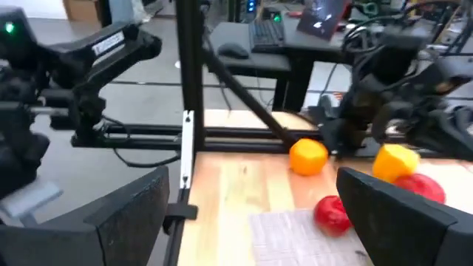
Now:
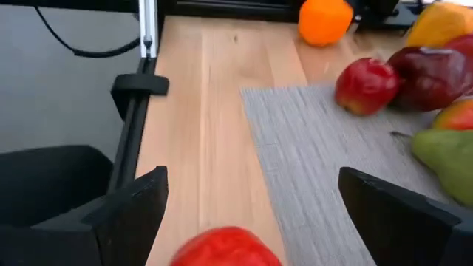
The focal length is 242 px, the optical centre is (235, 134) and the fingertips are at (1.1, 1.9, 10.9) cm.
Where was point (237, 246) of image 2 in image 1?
out of view
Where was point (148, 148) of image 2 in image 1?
[183, 261]
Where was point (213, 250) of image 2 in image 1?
out of view
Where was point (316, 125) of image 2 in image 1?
[299, 244]
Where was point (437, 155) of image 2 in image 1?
out of view
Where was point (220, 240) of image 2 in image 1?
out of view
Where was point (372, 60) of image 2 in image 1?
[335, 198]
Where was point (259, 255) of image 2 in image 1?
out of view
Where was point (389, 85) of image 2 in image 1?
[347, 218]
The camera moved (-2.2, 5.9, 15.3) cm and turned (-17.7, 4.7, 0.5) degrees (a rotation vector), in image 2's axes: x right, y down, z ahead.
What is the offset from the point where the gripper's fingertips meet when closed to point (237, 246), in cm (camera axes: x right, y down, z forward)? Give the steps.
Match in image 1: out of view, so can't triangulate
Depth by eye ~ 12.8 cm
Right of the camera = (x - centre x) * depth / focal length = (237 - 235) * 12.8 / 242 = 0.1 cm
Down from the camera = (y - centre y) * depth / focal length = (246 - 134) * 12.8 / 242 = 5.9 cm
Offset = (right, down, depth) - fingertips = (0.1, 5.9, 12.8) - (1.1, 1.9, 10.9) = (-1.0, 4.0, 1.9) cm
Would closing now pinch that exact spot? no
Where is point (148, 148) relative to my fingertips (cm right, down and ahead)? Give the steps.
Match in image 1: (183, 261)
Lens distortion: small
Corrected for the turn = (183, 261) rotated by (17.7, -4.7, -0.5) degrees = (169, 179)
Parallax in y = 179 - 148 = 31 px
Pixels from centre = 179 - 134 = 45 px
Depth = (focal length * move down - pixels from centre * move ahead) / parallax = (242 * 5.9 - 45 * 15.3) / 31 = (1427.8 - 688.5) / 31 = 739.3 / 31 = 23.8 cm
Right of the camera = (x - centre x) * depth / focal length = (148 - 235) * 23.8 / 242 = -8.6 cm
Down from the camera = (y - centre y) * depth / focal length = (148 - 134) * 23.8 / 242 = 1.4 cm
Offset = (right, down, depth) - fingertips = (-8.6, 1.4, 23.8) - (1.1, 1.9, 10.9) = (-9.7, -0.5, 12.9) cm
Would closing now pinch that exact spot? no
